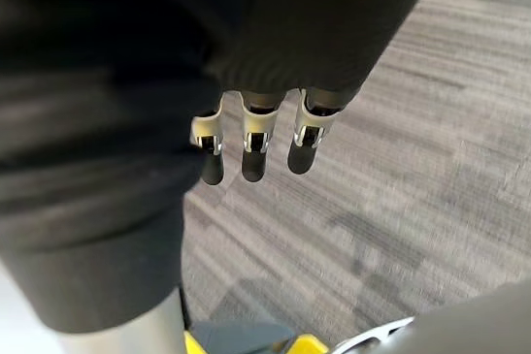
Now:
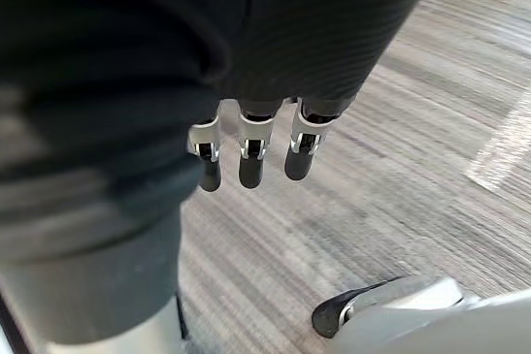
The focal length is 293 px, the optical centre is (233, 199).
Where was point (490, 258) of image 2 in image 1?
out of view
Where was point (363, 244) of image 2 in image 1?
[453, 185]
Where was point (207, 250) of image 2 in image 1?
[279, 217]
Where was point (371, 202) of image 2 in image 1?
[456, 136]
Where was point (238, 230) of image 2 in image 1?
[308, 192]
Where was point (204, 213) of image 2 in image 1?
[271, 182]
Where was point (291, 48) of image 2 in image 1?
on the gripper
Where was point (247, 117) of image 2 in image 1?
on the gripper
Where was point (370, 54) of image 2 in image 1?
on the gripper
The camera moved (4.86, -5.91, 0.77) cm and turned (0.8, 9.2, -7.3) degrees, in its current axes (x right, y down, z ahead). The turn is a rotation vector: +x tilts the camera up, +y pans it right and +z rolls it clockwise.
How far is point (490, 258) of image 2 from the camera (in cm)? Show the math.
Match in image 1: out of view, so can't triangulate
Estimated depth ~ 47.2 cm
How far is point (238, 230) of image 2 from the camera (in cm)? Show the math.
Match in image 1: (308, 192)
Lens distortion: small
Corrected for the turn = (308, 192) rotated by (-0.8, -9.2, 7.3) degrees = (260, 203)
Disparity in y = 203 - 230 = -27 px
Pixels from centre = 203 - 199 = 4 px
Depth = (focal length * move down - pixels from centre * move ahead) / disparity = (293 * (-5.91) - 4 * 0.77) / (-27) = (-1731.63 - 3.08) / (-27) = -1734.71 / (-27) = 64.2 cm
